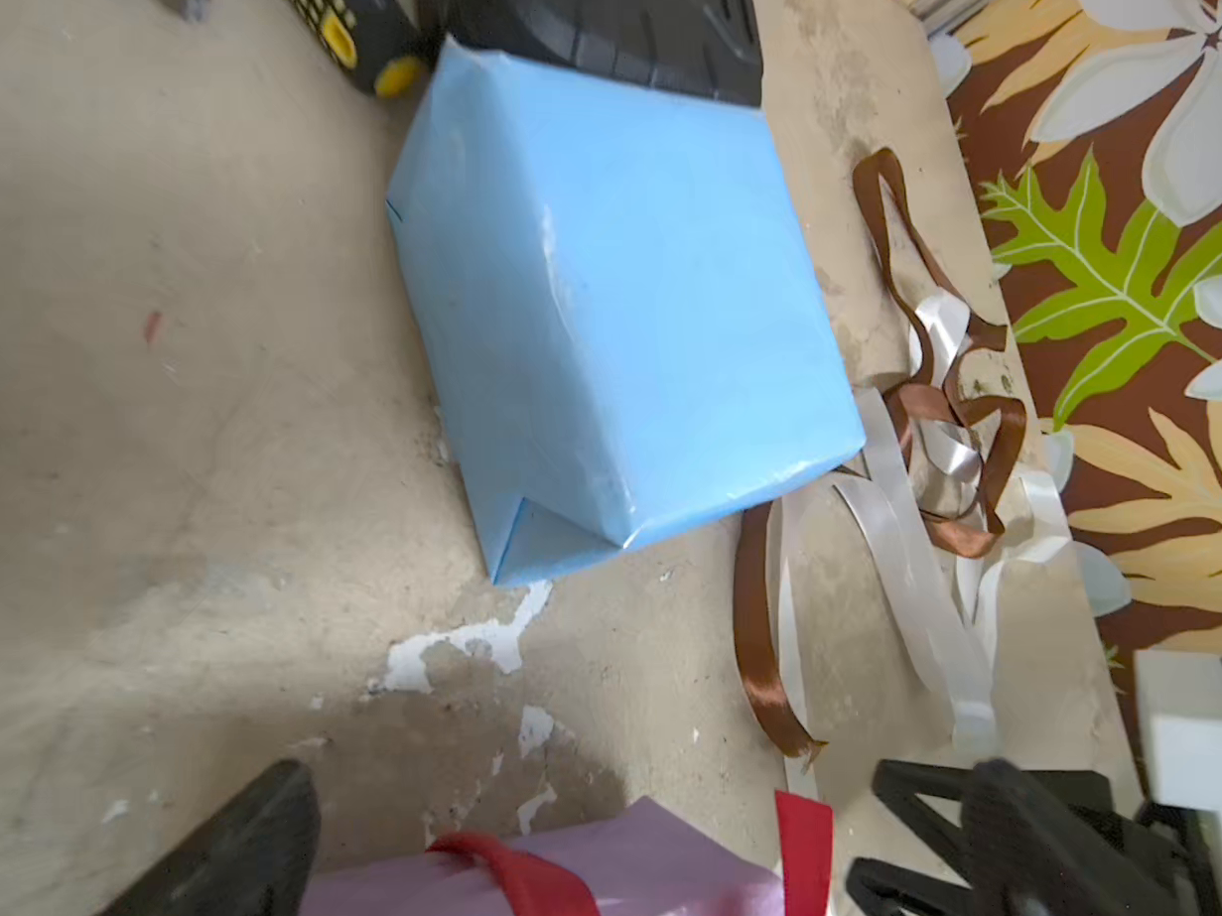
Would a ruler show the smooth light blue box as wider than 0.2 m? nope
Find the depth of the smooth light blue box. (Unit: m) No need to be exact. approximately 0.19 m
